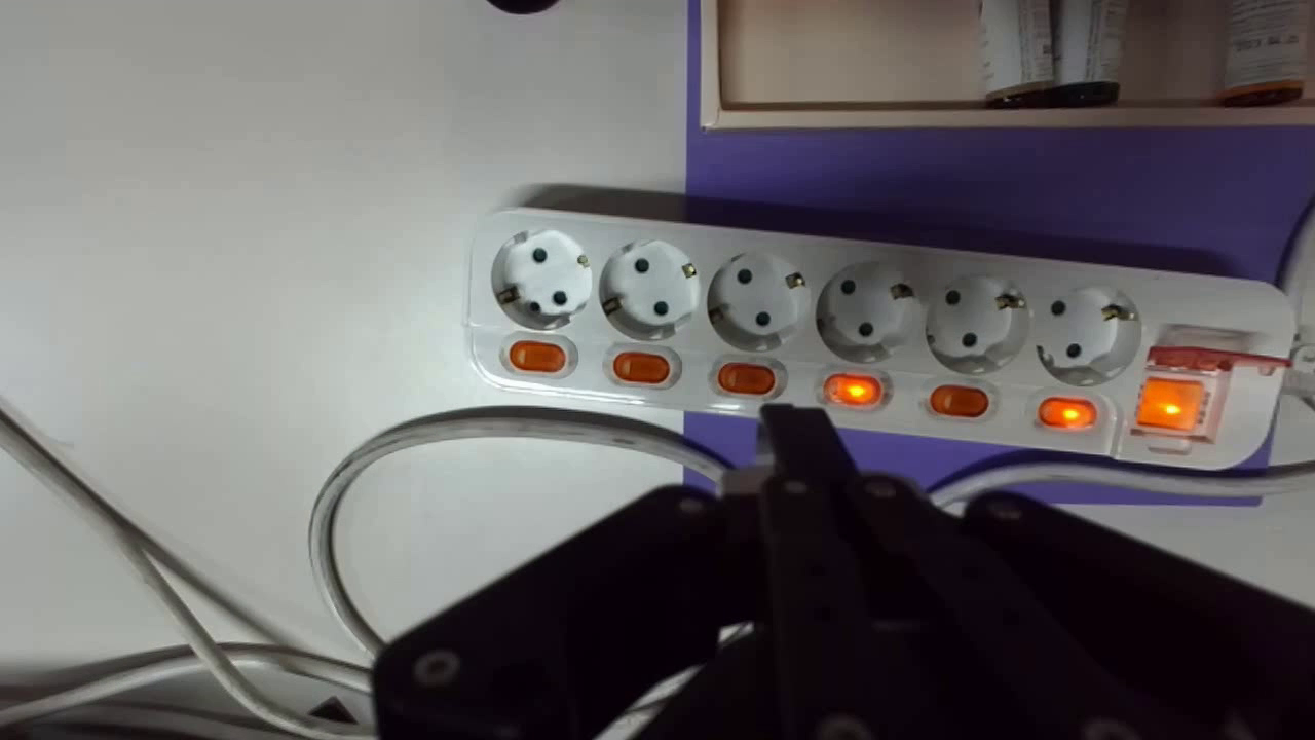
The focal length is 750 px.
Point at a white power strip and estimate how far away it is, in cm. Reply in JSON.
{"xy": [899, 360], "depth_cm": 29.4}
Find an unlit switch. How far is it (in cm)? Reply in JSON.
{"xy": [747, 378], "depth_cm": 29.8}
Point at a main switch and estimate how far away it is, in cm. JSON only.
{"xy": [1172, 404], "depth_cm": 29.2}
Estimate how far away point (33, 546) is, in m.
0.367
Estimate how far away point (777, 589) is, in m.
0.094
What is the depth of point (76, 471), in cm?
35.8
